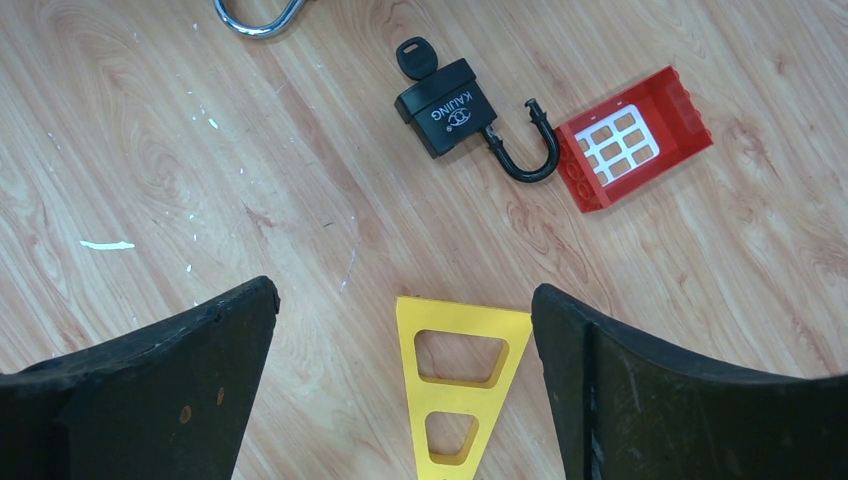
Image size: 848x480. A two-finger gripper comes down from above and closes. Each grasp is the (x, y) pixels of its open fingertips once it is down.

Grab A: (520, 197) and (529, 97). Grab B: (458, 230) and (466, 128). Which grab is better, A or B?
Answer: A

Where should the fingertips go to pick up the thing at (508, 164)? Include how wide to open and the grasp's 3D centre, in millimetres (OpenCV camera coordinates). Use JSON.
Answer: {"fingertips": [[534, 94], [542, 199]], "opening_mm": 77, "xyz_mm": [86, -66, 310]}

